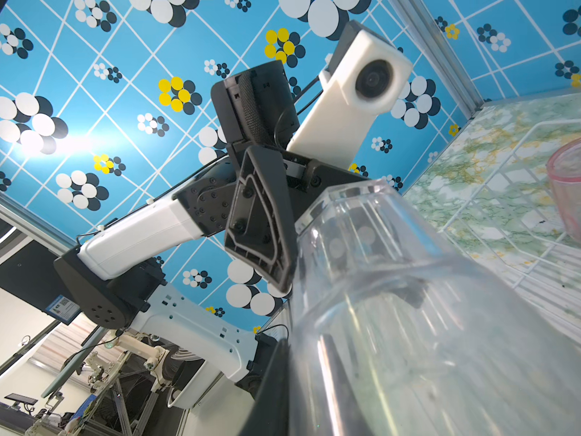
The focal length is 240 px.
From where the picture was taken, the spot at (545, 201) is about 345mm away.
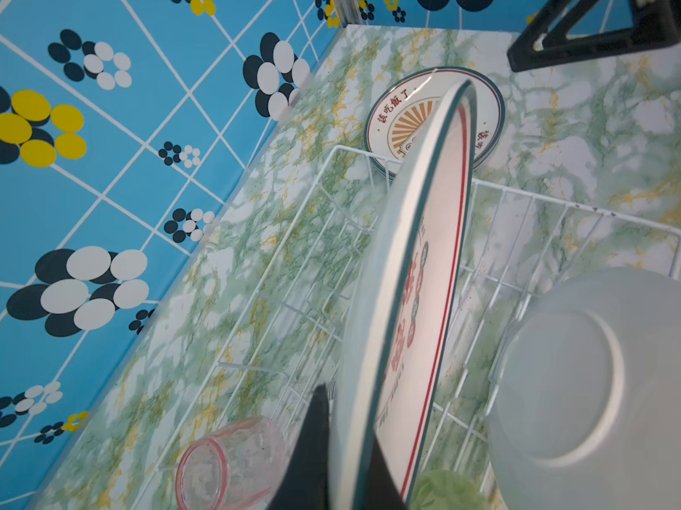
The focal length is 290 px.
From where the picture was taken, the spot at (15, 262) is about 387mm away.
